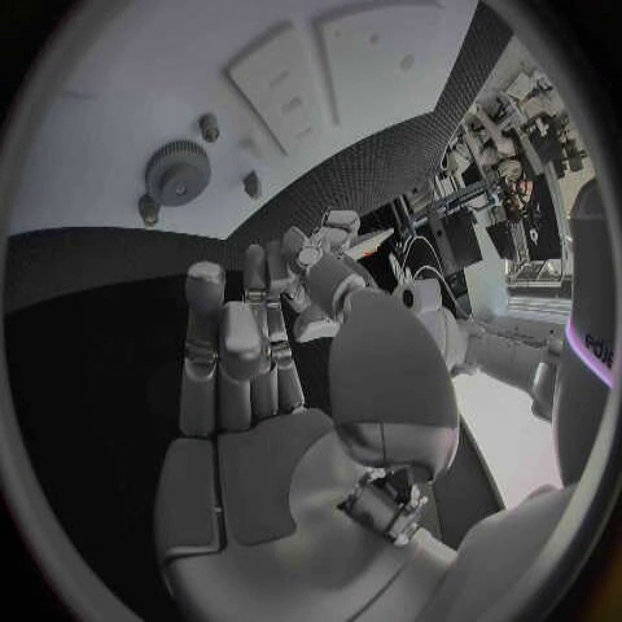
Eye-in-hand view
Seen from the camera, the spot at [386, 167] lies further off than the gear seen at [175, 170] by about 7.8 in.
The spot at [239, 185] sits 7.3 in from the camera.
Measured in 3D, the distance from the spot at [307, 175] to the gear seen at [175, 170] is 7.6 in.
